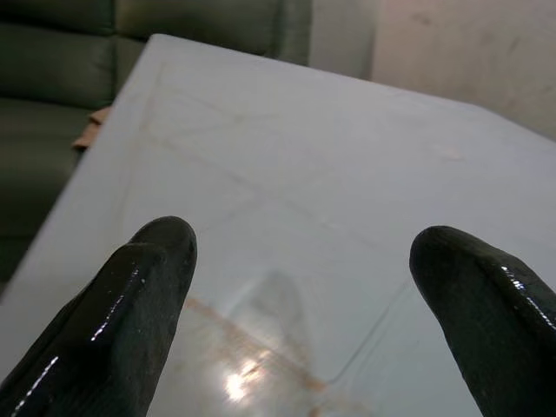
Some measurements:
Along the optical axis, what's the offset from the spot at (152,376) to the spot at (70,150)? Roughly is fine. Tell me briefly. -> The gap is 763 mm.
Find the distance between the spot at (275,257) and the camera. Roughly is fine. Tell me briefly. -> It's about 200 mm away.
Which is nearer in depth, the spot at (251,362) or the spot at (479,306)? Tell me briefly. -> Closer: the spot at (479,306)
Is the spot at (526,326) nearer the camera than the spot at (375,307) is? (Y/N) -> Y
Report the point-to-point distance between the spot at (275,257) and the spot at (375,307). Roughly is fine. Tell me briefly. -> About 60 mm.
